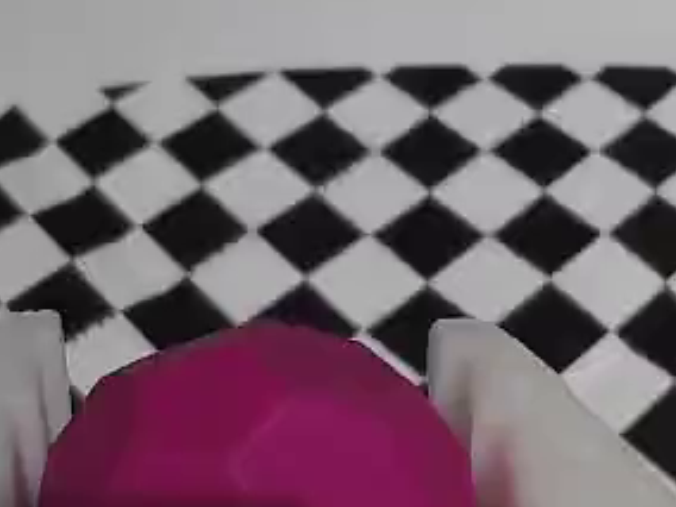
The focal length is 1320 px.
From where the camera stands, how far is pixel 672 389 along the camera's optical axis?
28.3 centimetres

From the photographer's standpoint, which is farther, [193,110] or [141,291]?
[193,110]

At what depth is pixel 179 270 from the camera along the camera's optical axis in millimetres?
312

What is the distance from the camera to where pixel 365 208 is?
1.059ft

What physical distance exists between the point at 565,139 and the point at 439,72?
42 millimetres

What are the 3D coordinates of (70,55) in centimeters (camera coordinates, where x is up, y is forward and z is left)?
(5.6, 36.5, 7.6)

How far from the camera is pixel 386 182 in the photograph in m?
0.328

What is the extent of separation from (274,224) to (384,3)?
0.088 metres

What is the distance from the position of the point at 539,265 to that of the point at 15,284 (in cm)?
12.6

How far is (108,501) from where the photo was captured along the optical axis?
9.7 cm

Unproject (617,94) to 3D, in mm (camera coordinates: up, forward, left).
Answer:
(42, 344, -75)

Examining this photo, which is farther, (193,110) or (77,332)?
(193,110)

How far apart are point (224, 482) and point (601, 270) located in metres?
0.223

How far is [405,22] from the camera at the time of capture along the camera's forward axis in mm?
368

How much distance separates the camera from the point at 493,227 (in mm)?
316

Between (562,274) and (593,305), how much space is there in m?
0.011

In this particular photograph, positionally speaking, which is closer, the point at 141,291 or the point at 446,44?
the point at 141,291

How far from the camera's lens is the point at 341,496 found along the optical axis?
0.311 feet

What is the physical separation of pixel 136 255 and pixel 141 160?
0.032 metres

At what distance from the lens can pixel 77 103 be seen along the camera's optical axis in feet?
1.152

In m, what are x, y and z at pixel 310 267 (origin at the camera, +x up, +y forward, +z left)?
(-0.003, 0.312, 0.006)
